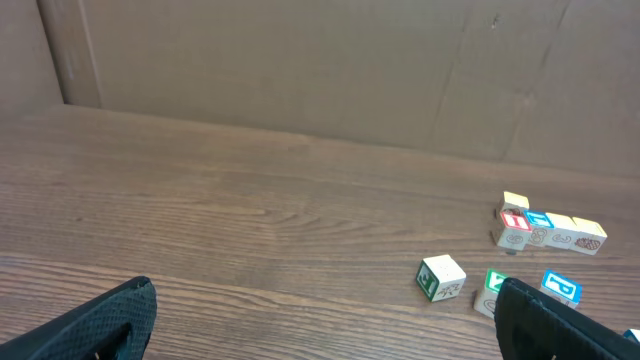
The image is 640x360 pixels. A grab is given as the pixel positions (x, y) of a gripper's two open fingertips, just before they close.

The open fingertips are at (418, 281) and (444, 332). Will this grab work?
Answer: No

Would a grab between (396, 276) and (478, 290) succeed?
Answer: Yes

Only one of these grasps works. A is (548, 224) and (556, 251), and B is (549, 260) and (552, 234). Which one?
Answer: A

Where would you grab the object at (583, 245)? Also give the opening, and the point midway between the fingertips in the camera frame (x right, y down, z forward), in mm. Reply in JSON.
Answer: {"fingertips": [[488, 205], [543, 247]], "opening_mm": 88, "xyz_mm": [250, 57, 419]}

